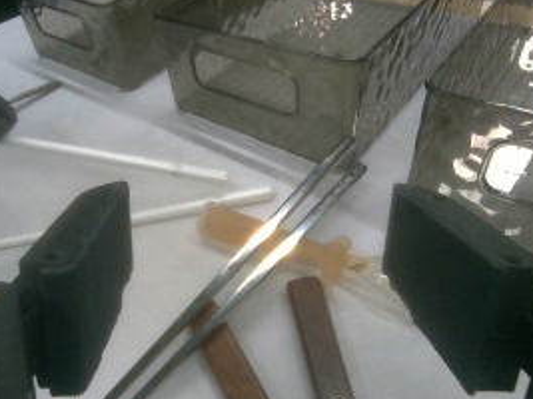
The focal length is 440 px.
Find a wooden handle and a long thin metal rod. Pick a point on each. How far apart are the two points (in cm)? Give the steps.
Wooden handle: at (324, 366), depth ≈ 17.6 cm
Long thin metal rod: at (312, 180), depth ≈ 23.5 cm
Offset across the image ≈ 7.6 cm
Depth offset = 23.5 - 17.6 = 5.9 cm
Total distance = √(offset across the image² + depth offset²) = √(7.6² + 5.9²) = 9.6 cm
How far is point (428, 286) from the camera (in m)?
0.084
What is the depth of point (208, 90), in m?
0.305
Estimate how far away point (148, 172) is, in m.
0.292
